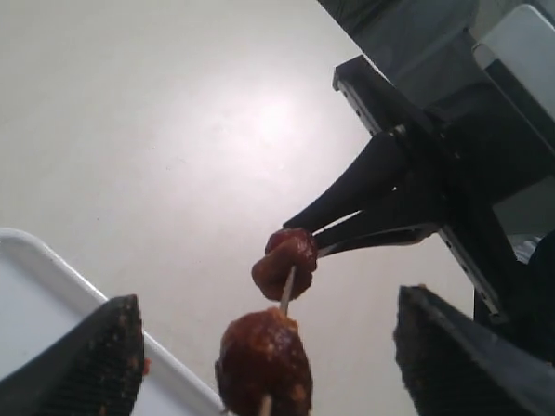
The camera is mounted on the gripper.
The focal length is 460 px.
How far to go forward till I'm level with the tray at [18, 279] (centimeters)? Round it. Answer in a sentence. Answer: Counting only the direction the gripper points, the tray is ahead of the jaw tips by 15 cm.
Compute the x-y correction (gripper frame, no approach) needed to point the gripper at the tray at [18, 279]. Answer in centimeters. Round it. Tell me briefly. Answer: Go 15 cm to the left and 8 cm down.
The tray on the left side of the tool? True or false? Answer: True
